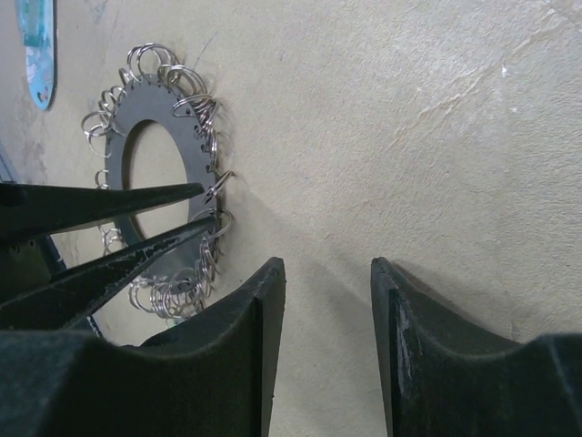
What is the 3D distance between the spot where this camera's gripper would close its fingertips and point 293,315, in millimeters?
50

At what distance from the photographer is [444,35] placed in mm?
124

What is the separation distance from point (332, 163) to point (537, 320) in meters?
0.093

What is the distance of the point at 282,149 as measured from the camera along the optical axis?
18.3cm

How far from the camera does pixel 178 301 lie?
25.8 cm

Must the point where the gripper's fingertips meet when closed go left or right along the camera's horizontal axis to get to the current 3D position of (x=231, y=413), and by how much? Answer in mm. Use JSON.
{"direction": "left", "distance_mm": 25}

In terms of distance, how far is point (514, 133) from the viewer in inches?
4.38

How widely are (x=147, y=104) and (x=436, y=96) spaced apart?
0.197 meters

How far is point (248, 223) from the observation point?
205 millimetres

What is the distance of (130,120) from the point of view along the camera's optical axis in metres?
0.282

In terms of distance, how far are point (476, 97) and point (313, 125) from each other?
0.069 meters

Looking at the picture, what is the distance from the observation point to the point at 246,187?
204 mm

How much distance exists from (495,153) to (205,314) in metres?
0.095

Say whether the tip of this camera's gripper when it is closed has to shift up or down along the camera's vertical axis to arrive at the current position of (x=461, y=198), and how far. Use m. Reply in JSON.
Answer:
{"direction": "up", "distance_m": 0.024}

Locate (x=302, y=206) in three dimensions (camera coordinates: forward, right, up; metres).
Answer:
(0.177, 0.005, 0.005)

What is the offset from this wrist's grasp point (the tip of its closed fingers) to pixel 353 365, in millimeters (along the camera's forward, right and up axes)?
(16, 12, -45)

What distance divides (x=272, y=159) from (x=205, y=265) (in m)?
0.080

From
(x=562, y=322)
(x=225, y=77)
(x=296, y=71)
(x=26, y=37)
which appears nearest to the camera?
(x=562, y=322)

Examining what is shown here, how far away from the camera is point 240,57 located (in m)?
0.197

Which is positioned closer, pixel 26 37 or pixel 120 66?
pixel 120 66

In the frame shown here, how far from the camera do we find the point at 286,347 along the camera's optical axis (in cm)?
19.3

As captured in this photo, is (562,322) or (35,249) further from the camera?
(35,249)

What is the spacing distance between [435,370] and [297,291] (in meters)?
0.128

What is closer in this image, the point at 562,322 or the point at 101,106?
the point at 562,322

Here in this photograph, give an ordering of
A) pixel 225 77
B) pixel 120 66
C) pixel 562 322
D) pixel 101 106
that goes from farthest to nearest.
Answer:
pixel 101 106 → pixel 120 66 → pixel 225 77 → pixel 562 322

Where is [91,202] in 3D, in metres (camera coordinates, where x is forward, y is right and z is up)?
(0.154, -0.073, 0.006)

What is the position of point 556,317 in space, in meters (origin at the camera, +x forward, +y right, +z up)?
(0.107, 0.078, -0.029)
